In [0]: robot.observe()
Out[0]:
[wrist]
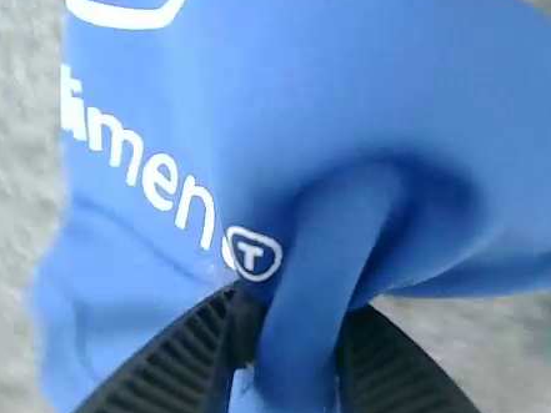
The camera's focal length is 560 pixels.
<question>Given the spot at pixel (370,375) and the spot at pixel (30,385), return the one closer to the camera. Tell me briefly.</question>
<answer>That would be the spot at pixel (370,375).</answer>
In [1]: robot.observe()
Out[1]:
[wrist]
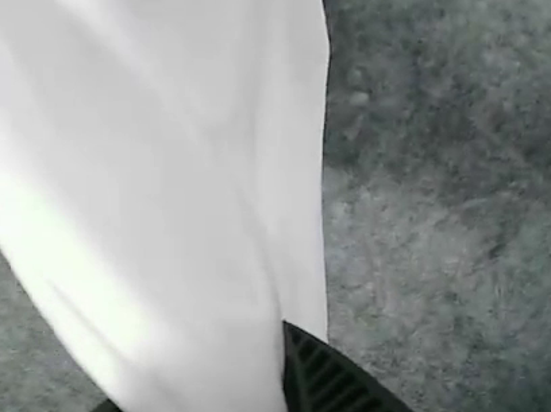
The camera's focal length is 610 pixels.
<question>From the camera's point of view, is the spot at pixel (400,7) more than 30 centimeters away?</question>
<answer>No</answer>
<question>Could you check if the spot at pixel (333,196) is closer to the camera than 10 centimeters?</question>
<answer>No</answer>
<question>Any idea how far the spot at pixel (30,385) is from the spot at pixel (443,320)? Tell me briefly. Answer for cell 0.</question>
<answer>~17.5 centimeters</answer>
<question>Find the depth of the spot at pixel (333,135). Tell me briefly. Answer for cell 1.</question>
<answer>I'd estimate 18.8 centimeters.</answer>
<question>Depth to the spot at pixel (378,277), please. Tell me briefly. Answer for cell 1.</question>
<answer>Depth: 20.8 centimeters.</answer>
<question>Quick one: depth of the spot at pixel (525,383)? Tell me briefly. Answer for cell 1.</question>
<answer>About 22.0 centimeters.</answer>
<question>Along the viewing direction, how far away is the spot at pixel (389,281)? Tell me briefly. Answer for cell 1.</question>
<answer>The spot at pixel (389,281) sits about 20.8 centimeters away.</answer>
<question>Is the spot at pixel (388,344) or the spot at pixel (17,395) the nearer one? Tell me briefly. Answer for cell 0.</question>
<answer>It's the spot at pixel (388,344).</answer>
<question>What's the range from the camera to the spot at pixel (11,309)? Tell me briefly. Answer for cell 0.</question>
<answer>The depth is 23.5 centimeters.</answer>
